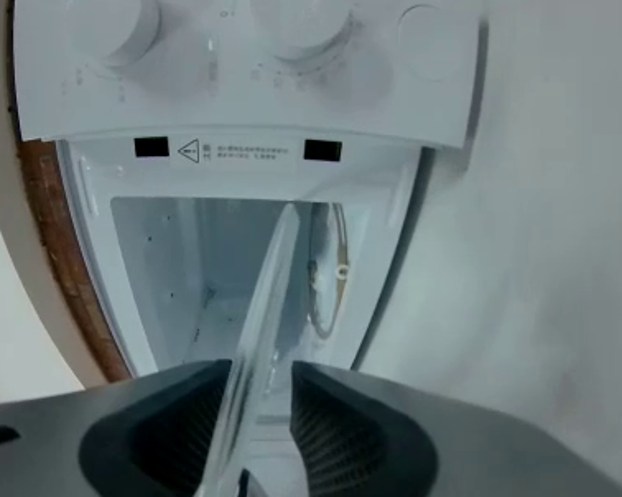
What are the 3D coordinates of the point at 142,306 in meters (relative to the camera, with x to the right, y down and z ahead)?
(-0.140, 0.052, 0.176)

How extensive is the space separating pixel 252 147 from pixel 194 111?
0.04 m

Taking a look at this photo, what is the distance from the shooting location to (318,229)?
333 millimetres

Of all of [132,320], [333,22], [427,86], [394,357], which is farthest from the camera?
[394,357]

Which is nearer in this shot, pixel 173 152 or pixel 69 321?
pixel 173 152

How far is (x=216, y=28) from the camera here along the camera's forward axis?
0.08 metres

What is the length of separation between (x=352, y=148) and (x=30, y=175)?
70.5 cm

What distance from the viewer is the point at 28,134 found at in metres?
0.07

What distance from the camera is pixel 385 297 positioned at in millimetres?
256

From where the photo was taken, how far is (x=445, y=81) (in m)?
0.11

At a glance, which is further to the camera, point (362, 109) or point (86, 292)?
point (86, 292)

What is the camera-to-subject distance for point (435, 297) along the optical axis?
184mm

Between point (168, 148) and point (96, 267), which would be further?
point (96, 267)

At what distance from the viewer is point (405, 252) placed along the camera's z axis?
22.7cm

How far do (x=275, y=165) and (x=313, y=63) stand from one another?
0.195 ft

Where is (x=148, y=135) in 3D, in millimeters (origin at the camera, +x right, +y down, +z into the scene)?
(-87, -64, 111)

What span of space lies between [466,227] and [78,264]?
2.547 ft

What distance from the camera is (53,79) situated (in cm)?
6.4

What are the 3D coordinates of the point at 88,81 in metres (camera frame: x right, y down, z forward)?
(-0.099, -0.079, 0.072)

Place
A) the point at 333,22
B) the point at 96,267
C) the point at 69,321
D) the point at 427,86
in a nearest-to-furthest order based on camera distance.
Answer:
the point at 333,22, the point at 427,86, the point at 96,267, the point at 69,321

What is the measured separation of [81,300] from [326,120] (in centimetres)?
82.3

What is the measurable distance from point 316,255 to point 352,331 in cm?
12.0

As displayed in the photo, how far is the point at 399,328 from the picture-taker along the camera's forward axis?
231mm
